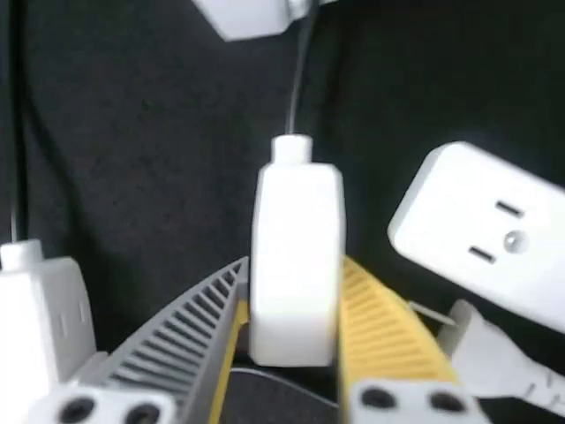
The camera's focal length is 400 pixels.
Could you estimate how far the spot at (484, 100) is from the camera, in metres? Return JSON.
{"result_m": 0.101}
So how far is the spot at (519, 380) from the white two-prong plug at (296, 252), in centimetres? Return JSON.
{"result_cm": 6.2}
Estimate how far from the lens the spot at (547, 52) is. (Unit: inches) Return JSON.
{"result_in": 3.8}
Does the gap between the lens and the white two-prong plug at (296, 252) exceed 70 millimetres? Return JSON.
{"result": true}
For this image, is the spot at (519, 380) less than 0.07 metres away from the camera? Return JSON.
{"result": false}
